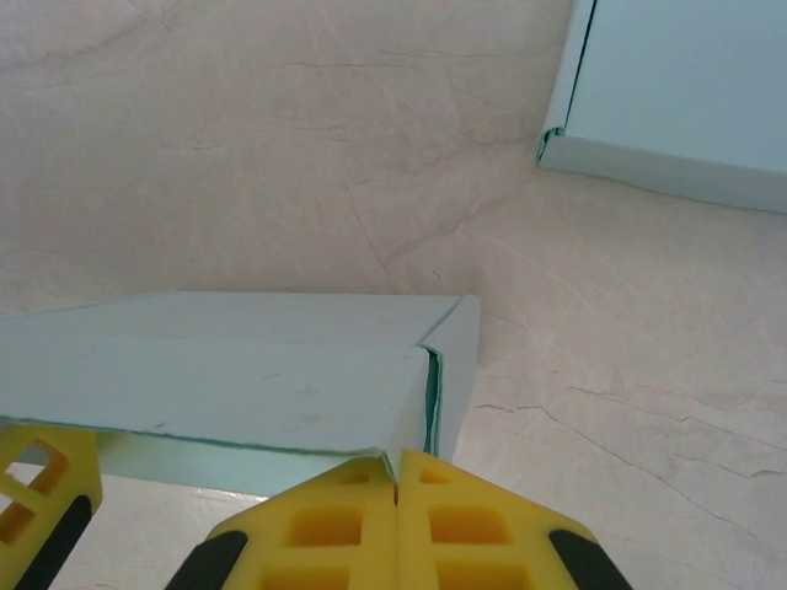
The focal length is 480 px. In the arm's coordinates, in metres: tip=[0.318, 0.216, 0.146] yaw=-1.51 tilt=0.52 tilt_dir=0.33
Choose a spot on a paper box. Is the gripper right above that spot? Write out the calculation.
Paper box: at (239, 392)
Spot straight below the gripper: (437, 382)
Error right in the picture ≈ -0.029 m
Error up in the picture ≈ 0.018 m, after correcting for the viewing angle (in raw pixels, the point is below the landing spot)
Picture right, in the arm's axes = (cos(yaw), sin(yaw)) = (cos(-1.51), sin(-1.51)) = (0.061, -0.998)
Picture up, in the arm's axes = (-sin(yaw), cos(yaw)) = (0.998, 0.061)
Move = error right × picture right + error up × picture up = -0.029 × (0.061, -0.998) + 0.018 × (0.998, 0.061) = (0.016, 0.030) m
New position = tip + move = (0.318, 0.216) + (0.016, 0.030) = (0.334, 0.246) m
Distance to move = √(0.016² + 0.030²) = 0.034 m
Lined up (within 0.02 m)? 0.034 ≥ 0.02, so no
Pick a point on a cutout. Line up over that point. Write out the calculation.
Cutout: at (469, 525)
Spot straight below the gripper: (437, 382)
Error right in the picture ≈ 0.014 m
Error up in the picture ≈ 0.000 m
Picture right, in the arm's axes = (cos(yaw), sin(yaw)) = (cos(-1.51), sin(-1.51)) = (0.061, -0.998)
Picture up, in the arm's axes = (-sin(yaw), cos(yaw)) = (0.998, 0.061)
Move = error right × picture right + error up × picture up = 0.014 × (0.061, -0.998) + 0.000 × (0.998, 0.061) = (0.001, -0.014) m
New position = tip + move = (0.318, 0.216) + (0.001, -0.014) = (0.319, 0.202) m
Distance to move = √(0.001² + (-0.014)²) = 0.014 m
Already lined up (within 0.02 m)? 0.014 < 0.02, so yes
